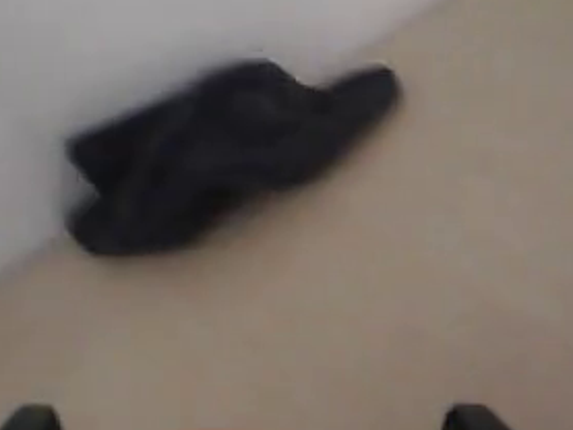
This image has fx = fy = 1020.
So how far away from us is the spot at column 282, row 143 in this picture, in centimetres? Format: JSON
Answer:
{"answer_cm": 57.7}
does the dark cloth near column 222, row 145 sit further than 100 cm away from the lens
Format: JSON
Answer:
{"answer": false}
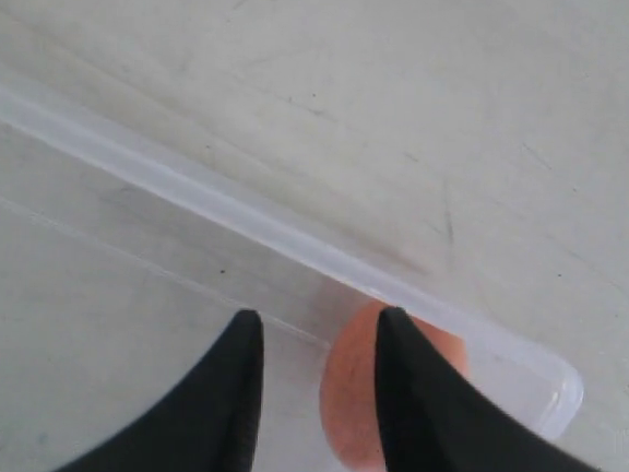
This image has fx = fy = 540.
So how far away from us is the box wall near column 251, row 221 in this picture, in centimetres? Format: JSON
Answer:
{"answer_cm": 18.4}
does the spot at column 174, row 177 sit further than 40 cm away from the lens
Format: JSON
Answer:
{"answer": false}
